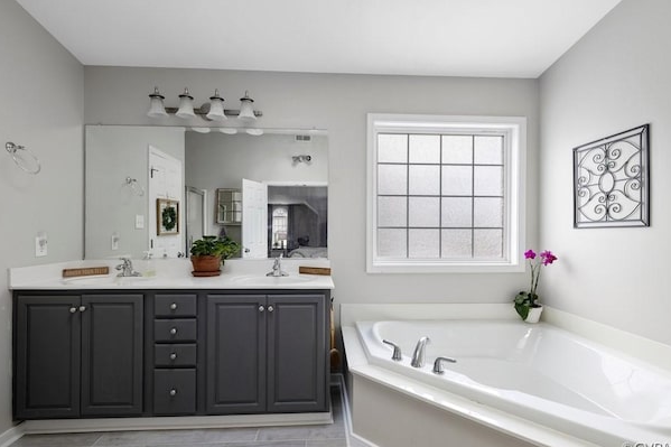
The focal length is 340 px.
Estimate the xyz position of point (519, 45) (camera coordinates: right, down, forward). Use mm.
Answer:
(1242, -1205, 2316)

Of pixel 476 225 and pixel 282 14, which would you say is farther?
pixel 476 225

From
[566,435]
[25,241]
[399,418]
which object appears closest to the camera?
[566,435]

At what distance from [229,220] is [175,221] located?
410mm

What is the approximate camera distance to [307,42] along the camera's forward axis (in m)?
2.28

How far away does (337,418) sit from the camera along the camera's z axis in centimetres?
225

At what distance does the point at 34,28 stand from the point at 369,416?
3.01 meters

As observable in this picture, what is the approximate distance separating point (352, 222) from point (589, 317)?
1.71 m

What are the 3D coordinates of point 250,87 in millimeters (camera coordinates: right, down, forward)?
(-659, -1049, 2657)

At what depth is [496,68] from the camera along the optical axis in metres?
2.60

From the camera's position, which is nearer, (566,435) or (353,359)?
(566,435)

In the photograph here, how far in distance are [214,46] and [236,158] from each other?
2.55 ft

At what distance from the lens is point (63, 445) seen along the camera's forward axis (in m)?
2.00

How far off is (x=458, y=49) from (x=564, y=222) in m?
1.43

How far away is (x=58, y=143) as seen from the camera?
2.32 metres

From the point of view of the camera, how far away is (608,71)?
2063mm

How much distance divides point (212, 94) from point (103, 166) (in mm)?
976

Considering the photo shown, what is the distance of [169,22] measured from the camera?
210cm

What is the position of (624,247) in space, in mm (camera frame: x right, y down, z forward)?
(1652, 134, 1972)

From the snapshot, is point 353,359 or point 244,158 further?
point 244,158

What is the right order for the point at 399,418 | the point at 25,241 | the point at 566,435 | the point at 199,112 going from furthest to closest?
the point at 199,112 → the point at 25,241 → the point at 399,418 → the point at 566,435

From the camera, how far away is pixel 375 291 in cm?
271

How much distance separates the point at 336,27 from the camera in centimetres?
213
